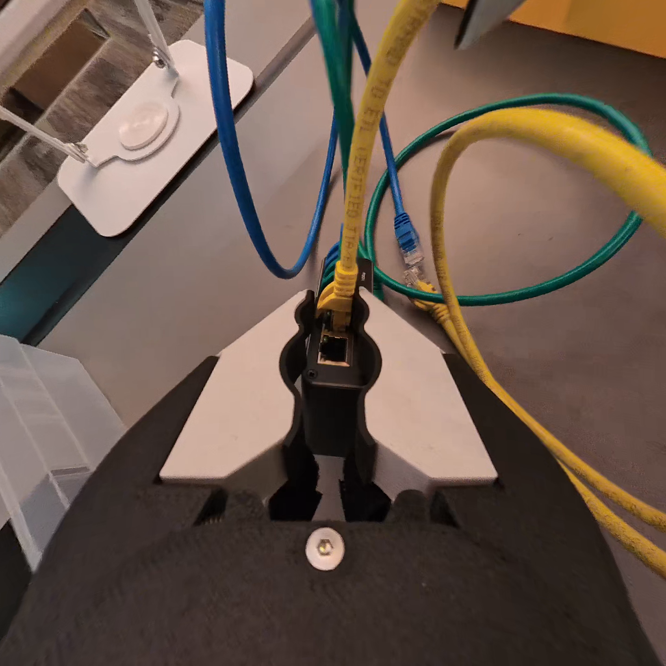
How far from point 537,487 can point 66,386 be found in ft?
0.99

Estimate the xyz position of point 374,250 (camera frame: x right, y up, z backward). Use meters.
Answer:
(0.029, 0.059, -0.227)

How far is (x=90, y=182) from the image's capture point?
1.161 feet

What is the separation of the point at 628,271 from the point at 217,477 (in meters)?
0.23

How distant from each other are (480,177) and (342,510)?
23.7 cm

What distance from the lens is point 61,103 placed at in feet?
6.25

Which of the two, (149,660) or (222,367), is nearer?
(149,660)

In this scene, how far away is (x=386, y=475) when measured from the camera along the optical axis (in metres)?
0.07

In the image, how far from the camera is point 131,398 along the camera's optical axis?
268mm

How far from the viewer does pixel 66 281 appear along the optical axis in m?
0.33

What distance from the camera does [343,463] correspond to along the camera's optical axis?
8.07 inches

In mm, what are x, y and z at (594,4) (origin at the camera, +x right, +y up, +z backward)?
(169, 213, -202)

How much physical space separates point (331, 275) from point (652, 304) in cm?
17.5

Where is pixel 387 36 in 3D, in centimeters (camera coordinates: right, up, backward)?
(1.1, 6.1, -6.5)

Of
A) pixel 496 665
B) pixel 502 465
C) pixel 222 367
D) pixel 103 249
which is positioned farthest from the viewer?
pixel 103 249

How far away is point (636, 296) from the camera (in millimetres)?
178

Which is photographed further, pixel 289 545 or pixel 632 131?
pixel 632 131

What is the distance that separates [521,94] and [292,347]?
0.27 meters

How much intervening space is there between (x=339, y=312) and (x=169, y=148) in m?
0.32

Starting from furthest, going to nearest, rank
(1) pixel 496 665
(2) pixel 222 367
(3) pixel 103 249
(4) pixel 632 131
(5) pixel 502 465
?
(3) pixel 103 249
(4) pixel 632 131
(2) pixel 222 367
(5) pixel 502 465
(1) pixel 496 665

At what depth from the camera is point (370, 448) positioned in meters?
0.07

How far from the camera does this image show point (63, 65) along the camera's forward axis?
184.0 cm

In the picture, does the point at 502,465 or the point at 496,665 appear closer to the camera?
the point at 496,665
